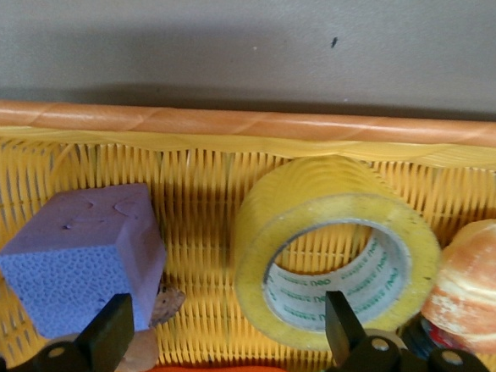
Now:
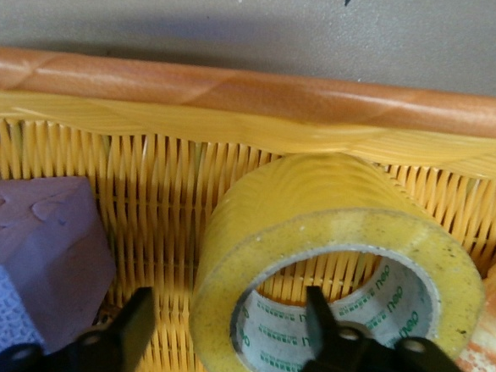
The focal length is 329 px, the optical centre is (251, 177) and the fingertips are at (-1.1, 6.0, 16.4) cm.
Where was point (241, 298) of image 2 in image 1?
[270, 261]
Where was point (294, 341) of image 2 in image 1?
[308, 299]
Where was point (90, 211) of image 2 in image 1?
[150, 209]
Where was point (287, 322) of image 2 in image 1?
[301, 286]
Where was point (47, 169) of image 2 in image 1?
[115, 179]
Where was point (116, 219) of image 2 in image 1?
[166, 215]
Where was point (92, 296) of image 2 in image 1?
[156, 272]
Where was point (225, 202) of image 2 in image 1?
[251, 196]
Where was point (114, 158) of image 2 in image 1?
[165, 167]
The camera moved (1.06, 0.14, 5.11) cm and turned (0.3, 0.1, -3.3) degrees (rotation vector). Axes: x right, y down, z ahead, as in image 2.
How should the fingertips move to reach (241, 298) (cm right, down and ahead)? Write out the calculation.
In image 1: (270, 261)
Lens distortion: small
Corrected for the turn = (270, 261) rotated by (-0.3, -0.1, 3.3) degrees = (265, 264)
Shift in y = 264 - 298 = -34 px
Pixels from centre = 264 - 177 = 87 px
Depth = (focal length * move down - pixels from centre * move ahead) / shift = (329 * 0.14 - 87 * 5.11) / (-34) = (46.06 - 444.57) / (-34) = -398.51 / (-34) = 11.7 cm
Right of the camera = (x - centre x) * depth / focal length = (241 - 251) * 11.7 / 329 = -0.4 cm
Down from the camera = (y - centre y) * depth / focal length = (298 - 177) * 11.7 / 329 = 4.3 cm
From the fingertips = (right, down, depth) - fingertips = (-0.4, 4.3, 11.7) - (-1.1, 6.0, 16.4) = (0.7, -1.7, -4.7) cm
If I closed now, would that point be between the fingertips? no
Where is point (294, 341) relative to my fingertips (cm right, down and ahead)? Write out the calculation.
In image 1: (308, 299)
Lens distortion: small
Corrected for the turn = (308, 299) rotated by (-0.3, -0.1, 3.3) degrees = (300, 304)
Shift in y = 304 - 341 = -37 px
Pixels from centre = 304 - 177 = 127 px
Depth = (focal length * move down - pixels from centre * move ahead) / shift = (329 * 0.14 - 127 * 5.11) / (-37) = (46.06 - 648.97) / (-37) = -602.91 / (-37) = 16.3 cm
Right of the camera = (x - centre x) * depth / focal length = (294 - 251) * 16.3 / 329 = 2.1 cm
Down from the camera = (y - centre y) * depth / focal length = (341 - 177) * 16.3 / 329 = 8.1 cm
From the fingertips = (right, down, depth) - fingertips = (2.1, 8.1, 16.3) - (-1.1, 6.0, 16.4) = (3.2, 2.1, -0.1) cm
If I closed now, would that point be between the fingertips? no
